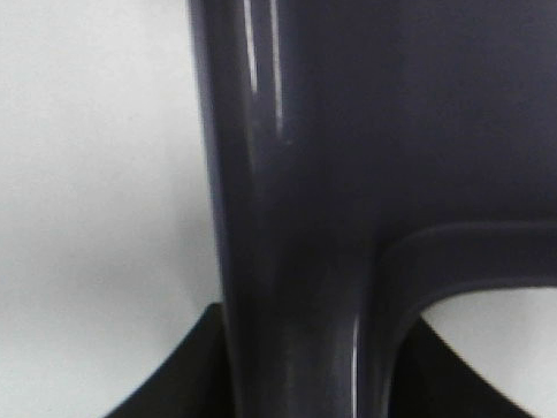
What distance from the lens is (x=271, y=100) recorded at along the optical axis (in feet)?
0.385

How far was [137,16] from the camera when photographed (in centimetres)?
11.4

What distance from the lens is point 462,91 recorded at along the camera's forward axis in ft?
0.369

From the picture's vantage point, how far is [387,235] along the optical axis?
0.123 m

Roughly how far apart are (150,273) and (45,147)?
36mm

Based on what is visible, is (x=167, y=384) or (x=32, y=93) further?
(x=32, y=93)

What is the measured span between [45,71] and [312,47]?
0.055 m

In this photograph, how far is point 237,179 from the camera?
0.403 ft

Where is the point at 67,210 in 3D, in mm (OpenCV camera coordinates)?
(-47, 0, 129)

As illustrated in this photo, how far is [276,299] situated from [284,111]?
0.043m

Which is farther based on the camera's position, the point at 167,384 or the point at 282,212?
the point at 282,212

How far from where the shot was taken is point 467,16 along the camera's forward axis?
0.355 ft

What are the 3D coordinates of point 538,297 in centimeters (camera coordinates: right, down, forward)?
(5.9, 2.0, 12.9)

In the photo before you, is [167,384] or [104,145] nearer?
[167,384]

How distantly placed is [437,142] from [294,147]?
1.18 inches

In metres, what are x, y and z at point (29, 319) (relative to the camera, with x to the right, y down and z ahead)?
(-0.059, 0.026, 0.140)

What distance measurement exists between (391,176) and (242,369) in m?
0.055

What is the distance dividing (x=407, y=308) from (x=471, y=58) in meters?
0.052

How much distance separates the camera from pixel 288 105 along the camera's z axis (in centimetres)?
11.7

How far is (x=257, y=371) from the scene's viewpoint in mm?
131

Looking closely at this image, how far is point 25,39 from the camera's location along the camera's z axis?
4.58 inches
